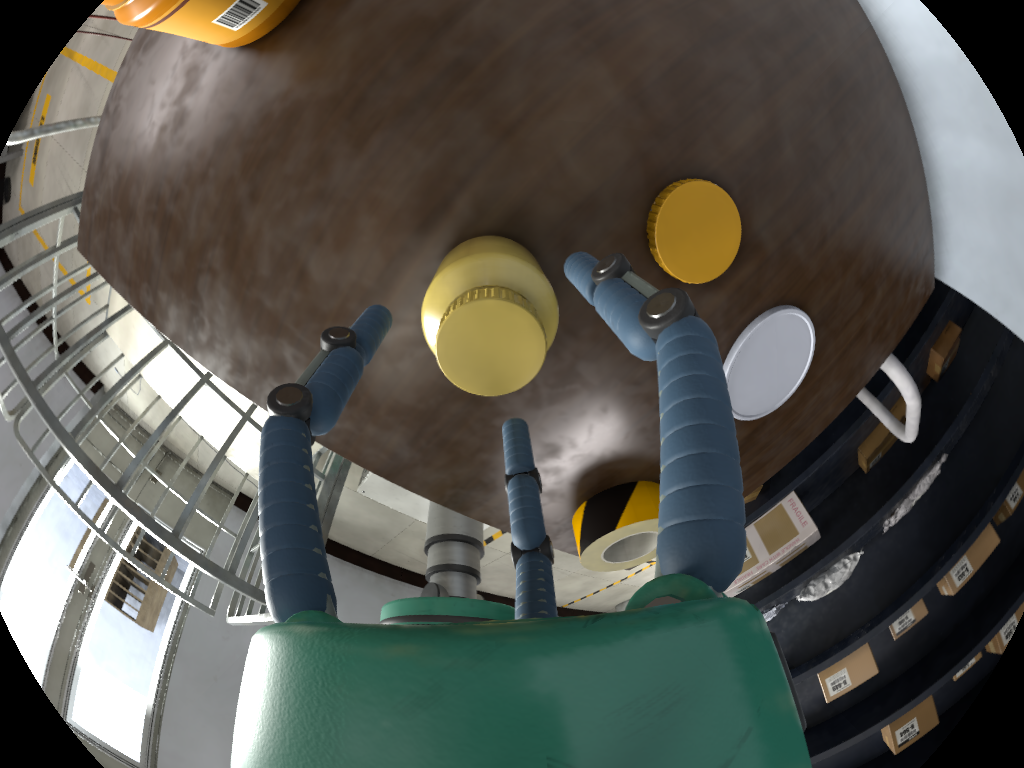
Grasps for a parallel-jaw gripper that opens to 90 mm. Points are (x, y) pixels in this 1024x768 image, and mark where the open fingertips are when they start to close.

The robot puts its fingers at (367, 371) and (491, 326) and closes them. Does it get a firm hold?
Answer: No

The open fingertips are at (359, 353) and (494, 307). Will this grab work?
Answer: No

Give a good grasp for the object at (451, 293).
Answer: [[411, 316], [569, 313]]

